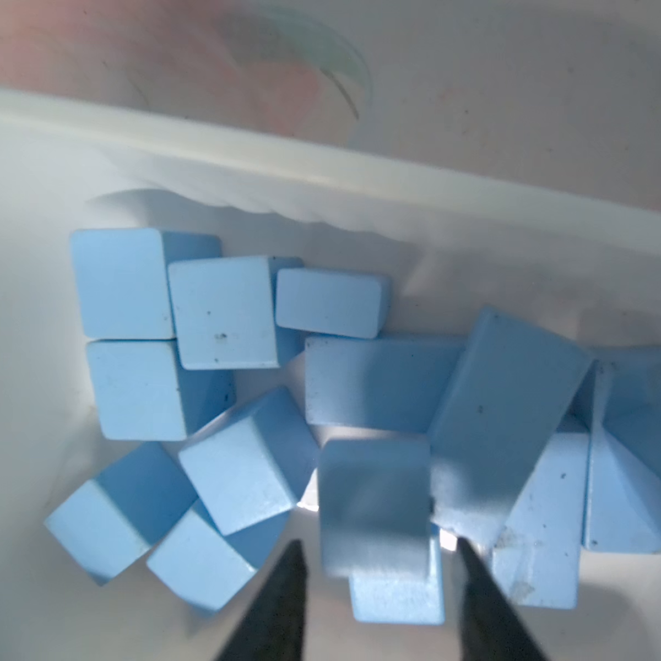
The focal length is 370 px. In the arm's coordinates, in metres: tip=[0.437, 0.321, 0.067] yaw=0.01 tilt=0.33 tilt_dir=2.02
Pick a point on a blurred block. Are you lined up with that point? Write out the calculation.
Blurred block: at (374, 504)
Spot straight below the gripper: (376, 534)
Error right in the picture ~ -0.001 m
Error up in the picture ~ 0.008 m
Picture right, in the arm's axes = (cos(yaw), sin(yaw)) = (cos(0.01), sin(0.01)) = (1.000, 0.010)
Picture up, in the arm's axes = (-sin(yaw), cos(yaw)) = (-0.010, 1.000)
Move = error right * picture right + error up * picture up = -0.001 * (1.000, 0.010) + 0.008 * (-0.010, 1.000) = (-0.001, 0.008) m
New position = tip + move = (0.437, 0.321) + (-0.001, 0.008) = (0.436, 0.329) m
Length of the move = sqrt((-0.001)**2 + 0.008**2) = 0.008 m
Lined up (within 0.02 m)? 0.008 < 0.02, so yes
